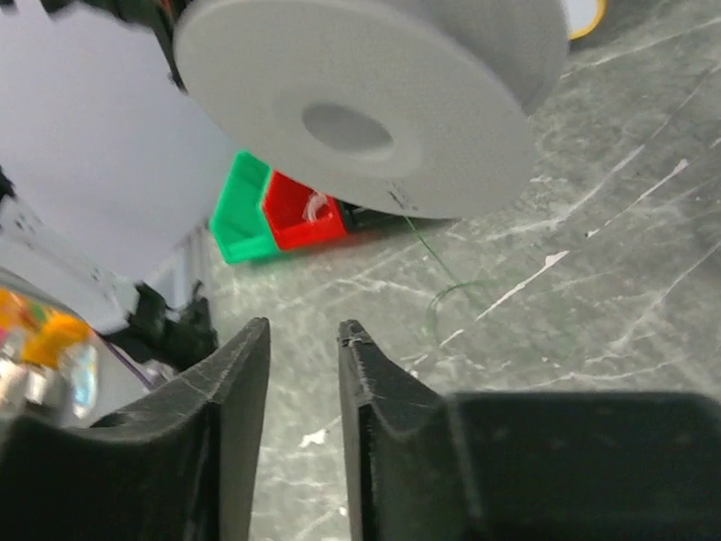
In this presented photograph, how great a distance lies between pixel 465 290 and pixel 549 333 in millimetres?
94

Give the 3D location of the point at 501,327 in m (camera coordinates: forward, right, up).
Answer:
(0.442, 0.124, -0.050)

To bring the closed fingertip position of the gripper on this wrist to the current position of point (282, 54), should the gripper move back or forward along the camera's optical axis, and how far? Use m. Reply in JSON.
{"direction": "forward", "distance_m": 0.084}

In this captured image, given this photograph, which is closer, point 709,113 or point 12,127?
point 709,113

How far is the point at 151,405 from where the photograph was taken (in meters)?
0.082

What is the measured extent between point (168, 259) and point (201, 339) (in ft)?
1.017

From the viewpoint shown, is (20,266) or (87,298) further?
(87,298)

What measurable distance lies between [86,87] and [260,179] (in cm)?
29.6

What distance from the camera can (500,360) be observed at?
0.428m

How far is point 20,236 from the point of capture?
483 millimetres

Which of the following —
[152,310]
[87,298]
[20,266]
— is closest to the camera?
[20,266]

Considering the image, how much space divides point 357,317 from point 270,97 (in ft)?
1.073

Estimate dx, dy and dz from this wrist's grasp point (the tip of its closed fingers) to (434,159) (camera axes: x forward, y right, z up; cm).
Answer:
(12.1, 5.7, 7.8)

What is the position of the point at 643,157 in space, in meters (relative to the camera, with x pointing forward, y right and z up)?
(0.436, 0.242, 0.097)

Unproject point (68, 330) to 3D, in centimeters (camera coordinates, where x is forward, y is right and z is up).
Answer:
(101.8, -64.0, -13.2)

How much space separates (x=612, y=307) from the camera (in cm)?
39.3

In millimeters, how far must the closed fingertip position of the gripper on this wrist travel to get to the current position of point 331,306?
445

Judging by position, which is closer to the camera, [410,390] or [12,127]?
[410,390]

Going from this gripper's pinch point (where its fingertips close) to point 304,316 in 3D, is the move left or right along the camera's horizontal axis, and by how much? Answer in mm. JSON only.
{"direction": "left", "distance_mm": 54}

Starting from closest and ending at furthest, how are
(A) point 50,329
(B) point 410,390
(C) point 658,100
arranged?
(B) point 410,390
(C) point 658,100
(A) point 50,329

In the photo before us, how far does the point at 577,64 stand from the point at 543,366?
0.330 m

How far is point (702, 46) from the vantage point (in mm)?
452

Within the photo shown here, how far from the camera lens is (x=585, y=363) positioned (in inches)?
15.18

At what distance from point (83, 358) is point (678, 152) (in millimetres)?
1046

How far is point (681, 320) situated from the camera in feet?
1.181

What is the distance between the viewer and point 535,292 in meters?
0.439

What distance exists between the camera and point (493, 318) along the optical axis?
0.451m
